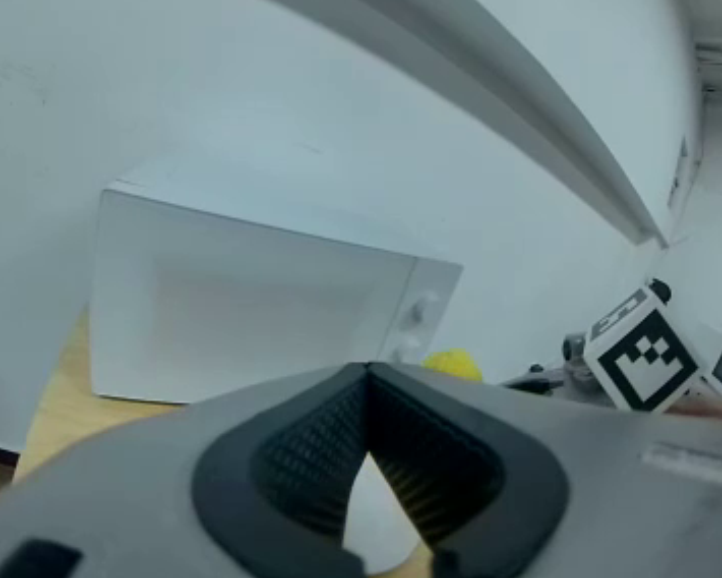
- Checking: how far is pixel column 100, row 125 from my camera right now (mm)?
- The camera is 392 mm from pixel column 100, row 125.
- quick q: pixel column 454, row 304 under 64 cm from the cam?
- no
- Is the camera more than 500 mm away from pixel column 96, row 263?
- no
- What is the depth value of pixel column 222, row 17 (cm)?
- Estimated at 39.3 cm.
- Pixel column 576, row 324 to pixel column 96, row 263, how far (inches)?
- It comes to 88.5 in.
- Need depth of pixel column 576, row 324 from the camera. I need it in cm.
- Approximately 177.2 cm.
